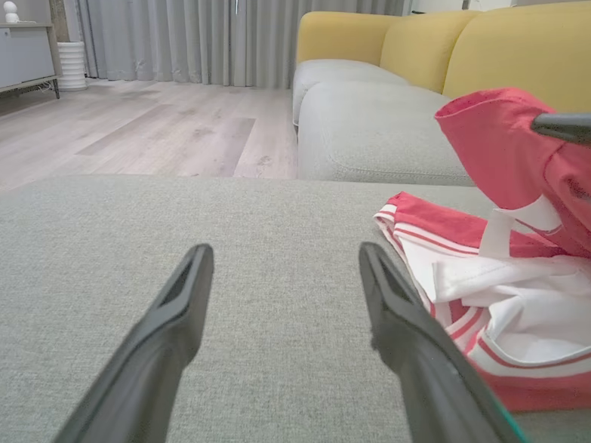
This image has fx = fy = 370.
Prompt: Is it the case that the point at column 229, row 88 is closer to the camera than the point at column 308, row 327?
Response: No

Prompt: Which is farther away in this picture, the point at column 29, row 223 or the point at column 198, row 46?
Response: The point at column 198, row 46

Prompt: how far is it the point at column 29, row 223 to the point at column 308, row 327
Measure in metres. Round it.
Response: 0.3m

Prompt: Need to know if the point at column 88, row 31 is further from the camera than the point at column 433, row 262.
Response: Yes

